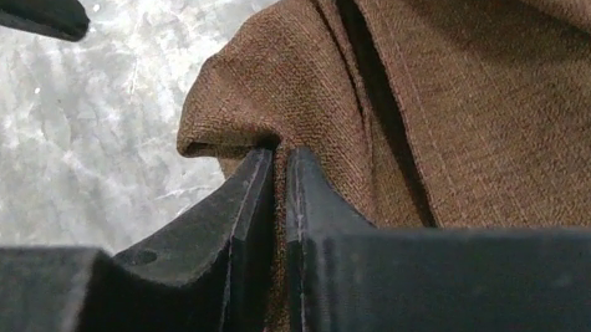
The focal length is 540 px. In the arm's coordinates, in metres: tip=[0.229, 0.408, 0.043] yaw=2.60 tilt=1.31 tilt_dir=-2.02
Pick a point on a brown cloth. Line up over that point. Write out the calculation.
Brown cloth: at (494, 106)
Where the gripper would land: (283, 158)
Gap right in the picture ≈ 0.057 m
Gap up in the picture ≈ 0.013 m
Picture right, in the arm's axes = (cos(yaw), sin(yaw)) = (cos(2.60), sin(2.60)) = (-0.857, 0.516)
Picture up, in the arm's axes = (-sin(yaw), cos(yaw)) = (-0.516, -0.857)
Move = gap right × picture right + gap up × picture up = 0.057 × (-0.857, 0.516) + 0.013 × (-0.516, -0.857) = (-0.056, 0.018) m
Target = tip + move = (0.229, 0.408) + (-0.056, 0.018) = (0.173, 0.426) m
Length of the move = √((-0.056)² + 0.018²) = 0.059 m
Lined up before moving (within 0.02 m)? 0.059 ≥ 0.02, so no
